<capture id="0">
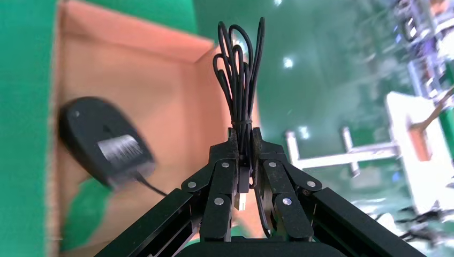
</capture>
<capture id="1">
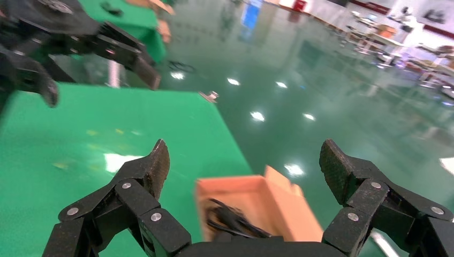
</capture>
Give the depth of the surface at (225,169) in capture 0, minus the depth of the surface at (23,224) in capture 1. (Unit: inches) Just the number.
-10.5

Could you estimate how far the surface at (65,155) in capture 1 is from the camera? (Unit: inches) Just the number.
19.6

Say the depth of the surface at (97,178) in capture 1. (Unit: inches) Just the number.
18.8

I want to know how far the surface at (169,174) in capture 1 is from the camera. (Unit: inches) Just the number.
21.2

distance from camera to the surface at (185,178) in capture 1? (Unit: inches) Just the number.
21.4

